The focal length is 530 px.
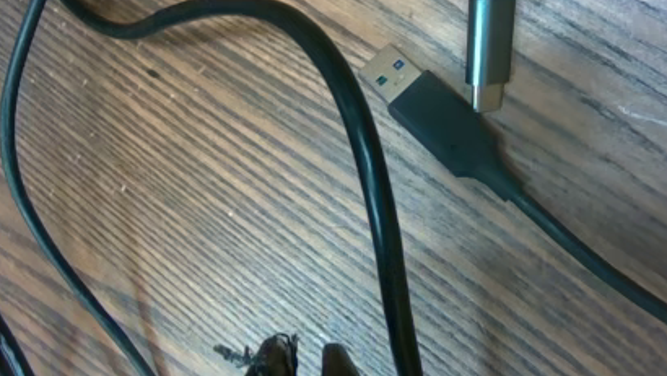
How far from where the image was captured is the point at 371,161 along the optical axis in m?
0.087

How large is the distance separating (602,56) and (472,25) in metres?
0.032

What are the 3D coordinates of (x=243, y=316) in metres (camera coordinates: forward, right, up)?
(0.169, -0.029, -0.041)

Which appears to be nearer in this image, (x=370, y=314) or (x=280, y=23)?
(x=280, y=23)

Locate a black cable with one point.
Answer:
[370,163]

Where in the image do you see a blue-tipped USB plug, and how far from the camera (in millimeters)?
[427,104], 132 millimeters

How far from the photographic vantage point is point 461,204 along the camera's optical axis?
141 mm

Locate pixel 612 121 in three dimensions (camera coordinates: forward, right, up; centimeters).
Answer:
(12.6, 6.6, 1.6)

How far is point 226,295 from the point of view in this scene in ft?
0.558

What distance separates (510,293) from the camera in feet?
0.459

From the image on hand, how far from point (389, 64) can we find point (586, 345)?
87mm

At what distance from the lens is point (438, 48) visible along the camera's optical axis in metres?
0.137

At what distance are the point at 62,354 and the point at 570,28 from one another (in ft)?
0.667

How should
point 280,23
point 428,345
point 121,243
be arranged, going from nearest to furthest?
1. point 280,23
2. point 428,345
3. point 121,243

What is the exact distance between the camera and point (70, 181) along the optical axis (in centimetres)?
18.6

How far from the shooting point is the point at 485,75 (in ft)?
0.410

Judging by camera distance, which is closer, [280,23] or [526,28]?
[280,23]

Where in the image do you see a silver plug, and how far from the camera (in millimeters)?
(493, 48), 122 millimeters

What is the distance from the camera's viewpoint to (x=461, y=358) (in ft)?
0.482

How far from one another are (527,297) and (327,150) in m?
0.066
